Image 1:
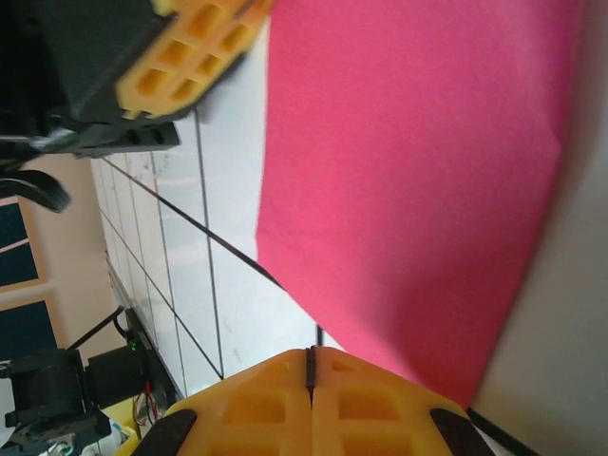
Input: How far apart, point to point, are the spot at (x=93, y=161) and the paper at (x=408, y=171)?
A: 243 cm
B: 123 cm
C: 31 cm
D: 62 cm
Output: D
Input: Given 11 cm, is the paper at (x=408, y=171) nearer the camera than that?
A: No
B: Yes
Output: B
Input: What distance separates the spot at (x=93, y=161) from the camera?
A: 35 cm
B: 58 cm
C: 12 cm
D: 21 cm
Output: B
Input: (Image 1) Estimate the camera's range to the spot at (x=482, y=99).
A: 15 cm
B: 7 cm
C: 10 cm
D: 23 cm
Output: B
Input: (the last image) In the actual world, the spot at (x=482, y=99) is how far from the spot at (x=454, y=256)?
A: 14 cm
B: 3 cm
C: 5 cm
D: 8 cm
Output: B
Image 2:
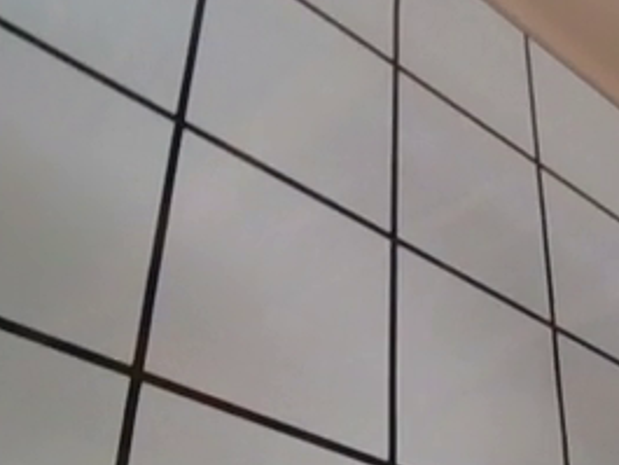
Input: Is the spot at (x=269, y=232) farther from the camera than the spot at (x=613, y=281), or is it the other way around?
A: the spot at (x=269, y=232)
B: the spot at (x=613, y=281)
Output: B
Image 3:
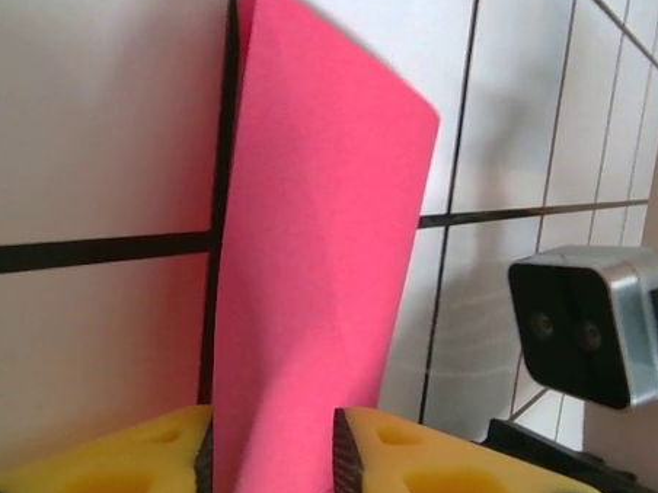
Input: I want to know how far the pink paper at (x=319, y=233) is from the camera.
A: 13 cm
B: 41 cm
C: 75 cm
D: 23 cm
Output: A
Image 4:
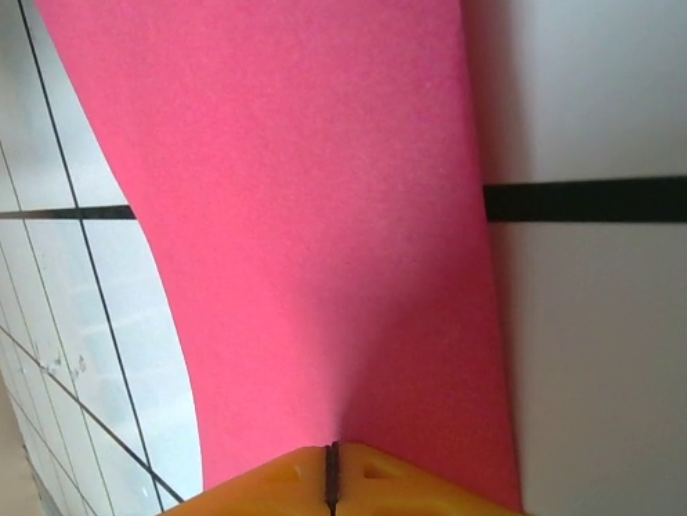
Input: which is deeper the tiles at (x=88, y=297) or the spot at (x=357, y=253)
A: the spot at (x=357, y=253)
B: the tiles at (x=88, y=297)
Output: B
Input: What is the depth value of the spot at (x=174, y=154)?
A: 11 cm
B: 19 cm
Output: A
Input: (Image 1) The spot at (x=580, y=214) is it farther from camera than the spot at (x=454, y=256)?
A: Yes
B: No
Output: B
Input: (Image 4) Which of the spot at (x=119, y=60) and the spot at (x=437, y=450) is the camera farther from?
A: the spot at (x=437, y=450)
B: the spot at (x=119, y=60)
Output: B
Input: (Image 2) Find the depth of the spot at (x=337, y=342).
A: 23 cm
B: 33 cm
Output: B
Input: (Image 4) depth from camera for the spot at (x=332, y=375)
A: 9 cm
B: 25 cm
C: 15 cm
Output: A
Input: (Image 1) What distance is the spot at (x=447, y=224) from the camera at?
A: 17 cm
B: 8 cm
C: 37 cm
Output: B
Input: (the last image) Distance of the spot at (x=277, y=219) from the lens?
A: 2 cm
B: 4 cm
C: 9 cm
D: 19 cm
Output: C
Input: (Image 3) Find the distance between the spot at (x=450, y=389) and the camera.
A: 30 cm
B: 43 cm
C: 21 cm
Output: C
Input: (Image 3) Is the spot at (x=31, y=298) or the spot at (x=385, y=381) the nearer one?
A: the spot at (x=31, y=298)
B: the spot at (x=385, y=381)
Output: A
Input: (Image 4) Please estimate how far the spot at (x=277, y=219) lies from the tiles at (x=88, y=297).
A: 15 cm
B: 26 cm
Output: A
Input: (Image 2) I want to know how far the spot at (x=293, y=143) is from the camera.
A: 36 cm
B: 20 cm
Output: A
